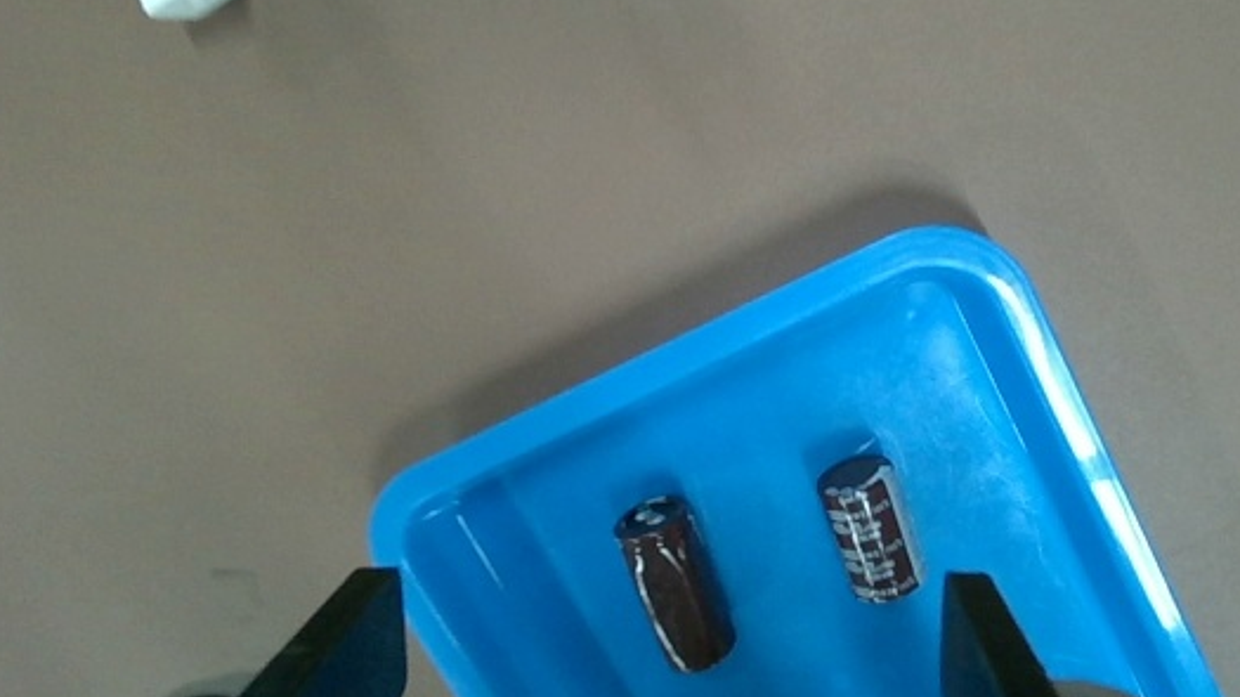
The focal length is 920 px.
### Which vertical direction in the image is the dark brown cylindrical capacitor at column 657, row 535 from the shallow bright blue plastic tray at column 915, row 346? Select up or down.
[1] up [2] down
2

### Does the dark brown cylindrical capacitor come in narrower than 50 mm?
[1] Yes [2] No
1

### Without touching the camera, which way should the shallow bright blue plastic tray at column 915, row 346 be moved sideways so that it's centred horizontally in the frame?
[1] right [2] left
2

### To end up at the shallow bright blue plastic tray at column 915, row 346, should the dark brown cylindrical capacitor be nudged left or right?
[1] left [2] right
2

